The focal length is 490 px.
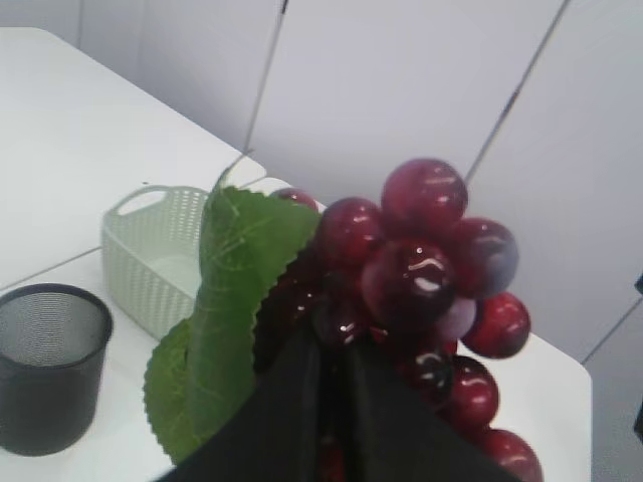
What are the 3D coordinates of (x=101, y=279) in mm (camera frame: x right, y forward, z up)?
(-234, 529, -58)

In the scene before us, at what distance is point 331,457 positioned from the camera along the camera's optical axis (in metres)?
0.105

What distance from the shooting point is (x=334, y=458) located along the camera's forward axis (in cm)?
10.5

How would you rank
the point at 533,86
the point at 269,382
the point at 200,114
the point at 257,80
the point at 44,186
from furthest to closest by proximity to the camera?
the point at 200,114, the point at 257,80, the point at 533,86, the point at 44,186, the point at 269,382

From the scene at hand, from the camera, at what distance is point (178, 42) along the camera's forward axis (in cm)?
93.9

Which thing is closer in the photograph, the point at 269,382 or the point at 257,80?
the point at 269,382

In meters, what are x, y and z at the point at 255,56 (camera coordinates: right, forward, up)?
(-0.113, 0.853, 0.289)

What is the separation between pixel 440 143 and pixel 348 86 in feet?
0.580

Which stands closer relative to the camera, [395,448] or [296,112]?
[395,448]

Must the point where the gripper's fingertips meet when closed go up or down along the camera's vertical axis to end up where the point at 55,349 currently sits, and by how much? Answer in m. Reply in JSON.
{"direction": "down", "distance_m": 0.063}

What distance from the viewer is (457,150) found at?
806 mm

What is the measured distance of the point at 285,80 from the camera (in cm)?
84.4

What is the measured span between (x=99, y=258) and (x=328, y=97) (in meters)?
0.451

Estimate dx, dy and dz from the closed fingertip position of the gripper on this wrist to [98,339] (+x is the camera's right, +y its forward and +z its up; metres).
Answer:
(-0.169, 0.253, -0.051)

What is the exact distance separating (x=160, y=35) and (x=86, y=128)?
11.73 inches

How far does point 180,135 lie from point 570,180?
2.092ft

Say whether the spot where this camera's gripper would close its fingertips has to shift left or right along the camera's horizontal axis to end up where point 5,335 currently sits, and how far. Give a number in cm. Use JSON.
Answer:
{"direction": "left", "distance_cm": 23.2}

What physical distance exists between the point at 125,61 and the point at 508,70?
0.757 meters

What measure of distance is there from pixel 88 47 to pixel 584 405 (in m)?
1.127

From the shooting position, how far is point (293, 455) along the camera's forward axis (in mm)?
66

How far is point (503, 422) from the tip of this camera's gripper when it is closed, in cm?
53.3

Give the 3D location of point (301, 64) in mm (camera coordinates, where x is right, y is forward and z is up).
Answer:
(-33, 820, 265)

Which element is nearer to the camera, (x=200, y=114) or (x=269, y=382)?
(x=269, y=382)

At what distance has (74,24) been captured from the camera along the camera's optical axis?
1.054m

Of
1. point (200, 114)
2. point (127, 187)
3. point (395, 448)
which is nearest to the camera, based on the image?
point (395, 448)

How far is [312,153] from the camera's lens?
87.9cm

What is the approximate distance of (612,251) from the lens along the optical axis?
77.6cm
